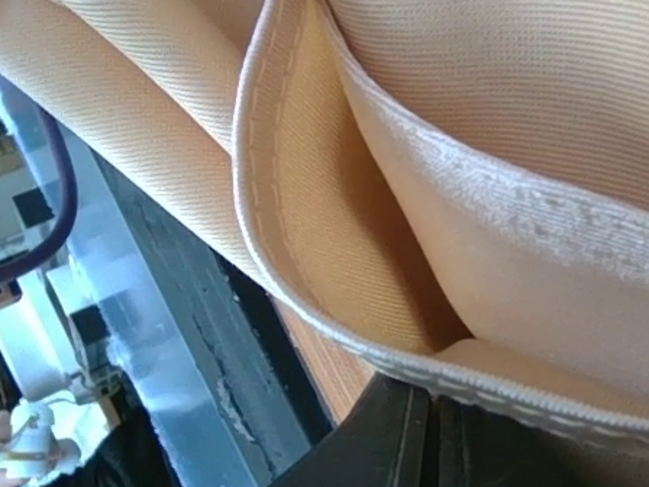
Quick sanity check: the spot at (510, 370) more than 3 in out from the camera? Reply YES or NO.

YES

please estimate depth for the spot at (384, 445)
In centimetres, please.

9.7

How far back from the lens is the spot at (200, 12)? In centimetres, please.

12.1

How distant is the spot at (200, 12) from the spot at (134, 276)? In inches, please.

14.7

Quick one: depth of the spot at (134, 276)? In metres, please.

0.484

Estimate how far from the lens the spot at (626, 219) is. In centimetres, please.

8.5

